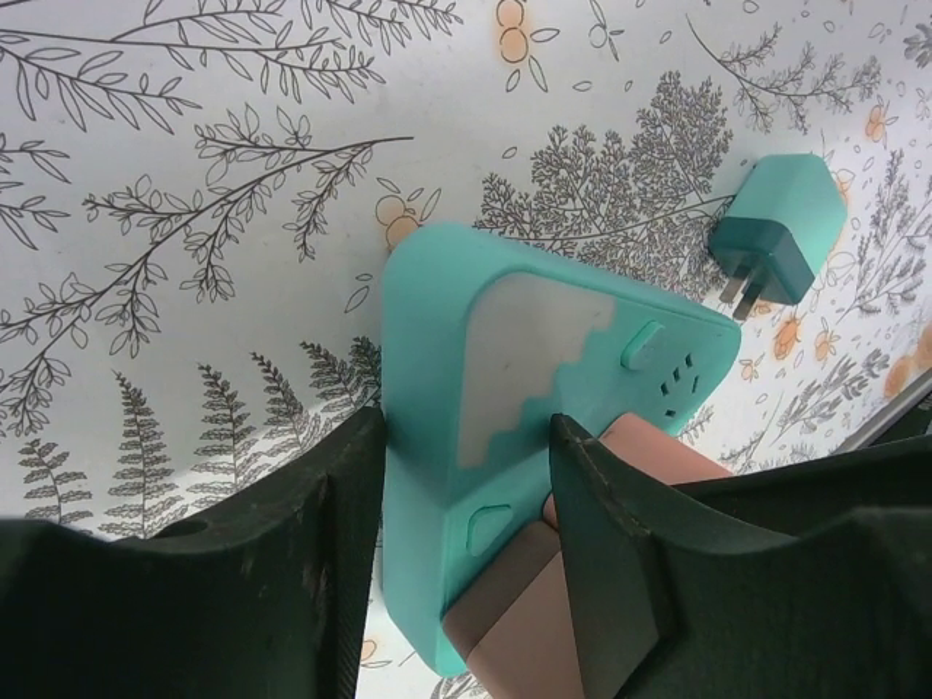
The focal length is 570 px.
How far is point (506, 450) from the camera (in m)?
0.14
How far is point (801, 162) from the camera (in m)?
0.21
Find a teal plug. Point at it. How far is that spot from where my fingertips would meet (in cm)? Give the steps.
Where the fingertips would meet: at (465, 422), depth ≈ 14.9 cm
Teal plug: at (778, 232), depth ≈ 20.4 cm
Ahead = object depth - fingertip depth = 20.4 - 14.9 = 5.5 cm
Right of the fingertips ≈ 11.3 cm
Down from the fingertips ≈ -6.1 cm
Total distance = sqrt(ahead^2 + right^2 + down^2) = sqrt(5.5^2 + 11.3^2 + (-6.1)^2) = 14.0 cm
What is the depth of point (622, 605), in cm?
7.4
